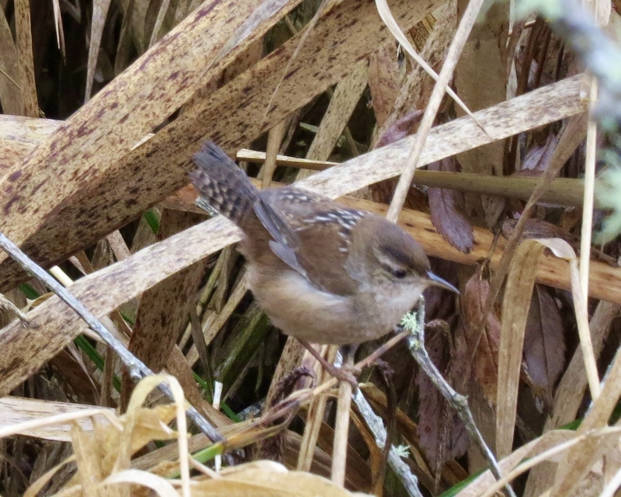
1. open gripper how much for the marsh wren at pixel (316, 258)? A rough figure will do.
About 0.05 m
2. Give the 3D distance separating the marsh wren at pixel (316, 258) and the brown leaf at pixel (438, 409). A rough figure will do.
About 0.07 m
